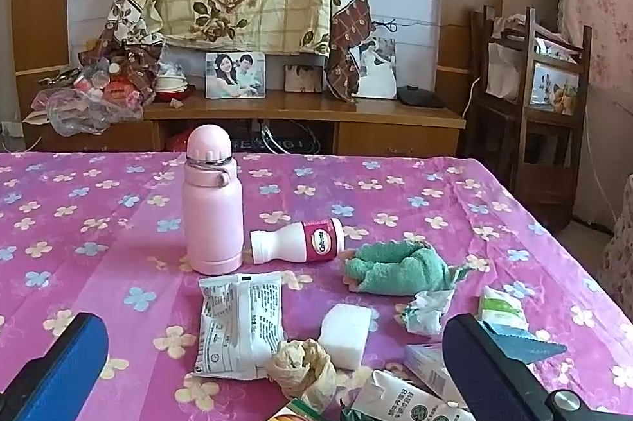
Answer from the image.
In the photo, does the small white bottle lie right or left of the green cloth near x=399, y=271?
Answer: Left
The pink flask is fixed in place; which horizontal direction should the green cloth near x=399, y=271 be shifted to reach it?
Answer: Left
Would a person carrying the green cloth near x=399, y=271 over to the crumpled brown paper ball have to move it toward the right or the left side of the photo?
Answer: Left
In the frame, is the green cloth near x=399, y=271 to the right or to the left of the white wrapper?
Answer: Right
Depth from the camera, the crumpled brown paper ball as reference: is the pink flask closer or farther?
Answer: Farther
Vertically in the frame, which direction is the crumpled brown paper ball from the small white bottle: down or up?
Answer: Down
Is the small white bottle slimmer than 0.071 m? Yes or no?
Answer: Yes
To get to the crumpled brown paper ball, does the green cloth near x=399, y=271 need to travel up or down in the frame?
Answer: Down
